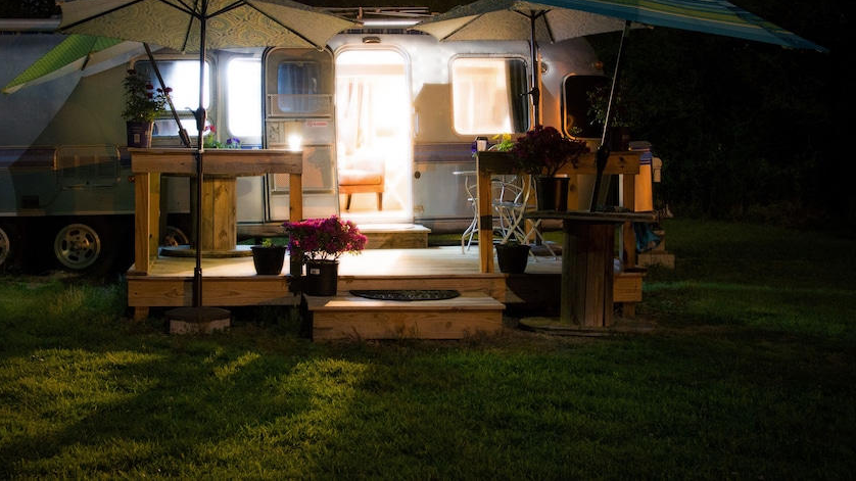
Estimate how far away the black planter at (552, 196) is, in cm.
661.7
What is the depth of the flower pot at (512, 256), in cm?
700.4
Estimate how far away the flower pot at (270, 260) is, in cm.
679.3
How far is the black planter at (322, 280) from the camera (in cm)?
648.8
